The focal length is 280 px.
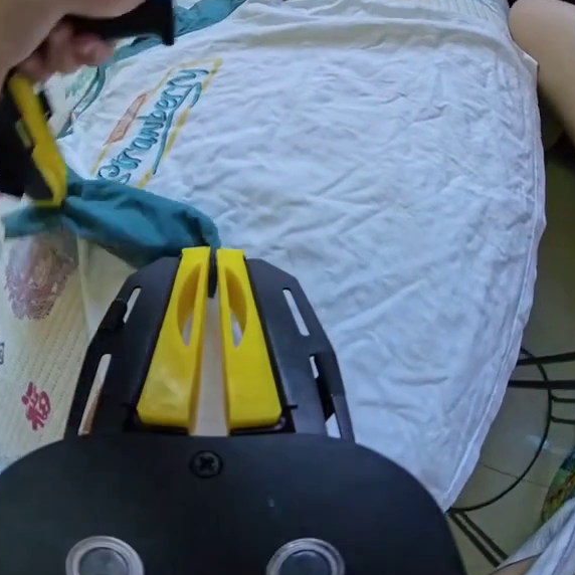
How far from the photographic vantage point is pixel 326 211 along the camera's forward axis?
0.20m

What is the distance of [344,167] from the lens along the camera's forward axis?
20.0 centimetres

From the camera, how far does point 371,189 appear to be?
0.638ft

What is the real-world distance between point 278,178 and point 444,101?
169 millimetres

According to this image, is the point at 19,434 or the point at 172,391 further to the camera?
the point at 19,434

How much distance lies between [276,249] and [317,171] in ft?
0.22

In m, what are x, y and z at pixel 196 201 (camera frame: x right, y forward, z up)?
(-0.073, 0.216, 0.070)

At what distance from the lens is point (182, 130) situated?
0.24m

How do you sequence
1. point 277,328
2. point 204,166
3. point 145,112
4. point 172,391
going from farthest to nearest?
point 145,112 > point 204,166 > point 277,328 > point 172,391

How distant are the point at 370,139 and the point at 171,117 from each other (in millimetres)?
214

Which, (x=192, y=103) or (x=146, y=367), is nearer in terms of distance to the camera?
(x=146, y=367)

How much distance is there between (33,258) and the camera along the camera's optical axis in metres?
0.26

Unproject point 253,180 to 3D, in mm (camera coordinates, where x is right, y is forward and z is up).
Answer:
(-24, 209, 83)

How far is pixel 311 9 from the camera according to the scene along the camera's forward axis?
0.909 feet

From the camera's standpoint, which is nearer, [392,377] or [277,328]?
[277,328]

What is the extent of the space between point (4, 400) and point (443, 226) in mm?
479

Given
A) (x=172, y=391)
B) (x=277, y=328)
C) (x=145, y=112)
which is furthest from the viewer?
(x=145, y=112)

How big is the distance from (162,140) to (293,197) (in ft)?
0.54

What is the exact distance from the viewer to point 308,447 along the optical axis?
5.7 cm

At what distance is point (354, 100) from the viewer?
0.685 feet

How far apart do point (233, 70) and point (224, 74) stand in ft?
0.04

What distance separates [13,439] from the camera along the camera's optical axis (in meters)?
0.20

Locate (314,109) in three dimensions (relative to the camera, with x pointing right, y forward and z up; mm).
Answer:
(30, 213, 149)
